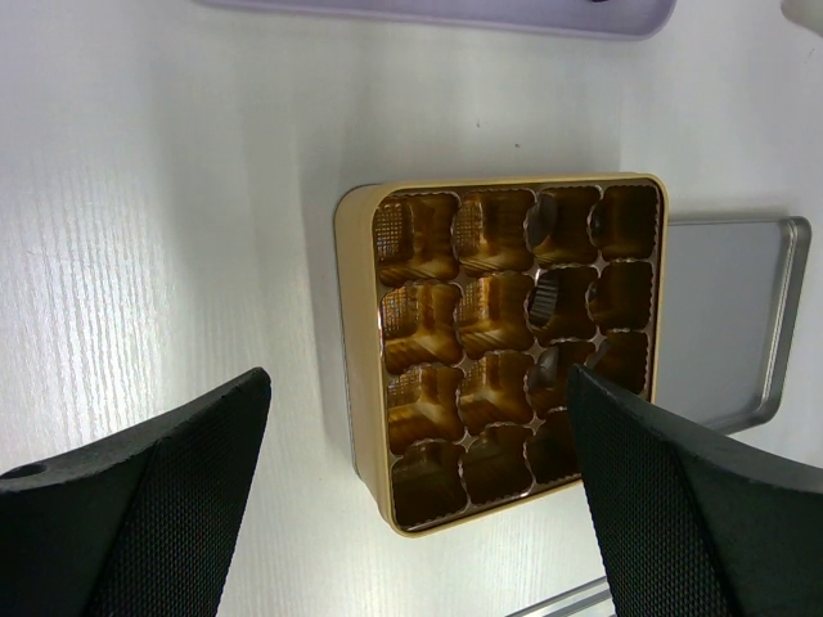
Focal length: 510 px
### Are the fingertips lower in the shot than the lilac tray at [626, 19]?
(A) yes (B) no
(A) yes

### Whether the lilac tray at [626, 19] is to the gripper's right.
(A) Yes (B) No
(A) Yes

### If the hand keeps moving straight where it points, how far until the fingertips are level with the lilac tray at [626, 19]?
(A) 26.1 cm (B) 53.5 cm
(A) 26.1 cm

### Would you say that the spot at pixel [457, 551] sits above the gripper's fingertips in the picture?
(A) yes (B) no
(B) no

